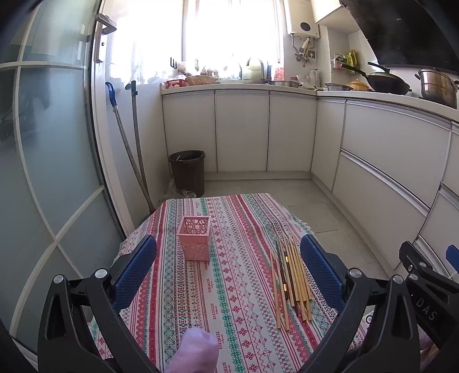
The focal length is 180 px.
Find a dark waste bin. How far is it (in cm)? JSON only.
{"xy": [187, 172], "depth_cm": 111.7}
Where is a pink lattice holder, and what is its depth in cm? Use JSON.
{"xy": [194, 242], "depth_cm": 40.3}
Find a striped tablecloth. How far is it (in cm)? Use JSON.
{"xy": [235, 287], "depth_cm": 36.3}
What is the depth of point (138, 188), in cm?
85.2
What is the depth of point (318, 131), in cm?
121.8
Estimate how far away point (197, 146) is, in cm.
132.4
